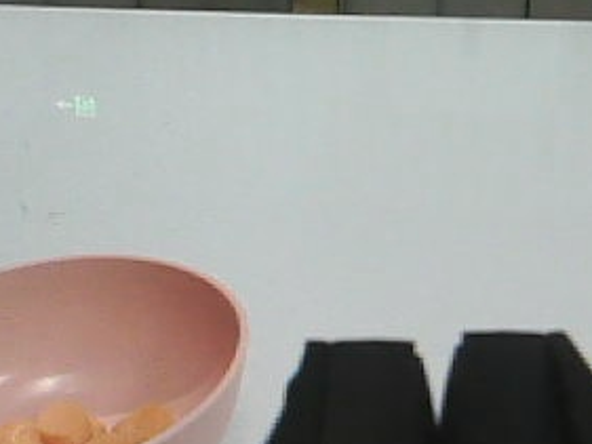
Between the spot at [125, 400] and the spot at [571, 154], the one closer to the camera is the spot at [125, 400].
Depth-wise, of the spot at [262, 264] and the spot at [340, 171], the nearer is the spot at [262, 264].
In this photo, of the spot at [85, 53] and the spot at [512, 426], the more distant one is the spot at [85, 53].
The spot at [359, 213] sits 57.7 cm from the camera.
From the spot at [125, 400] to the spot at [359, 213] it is 20.7 cm.
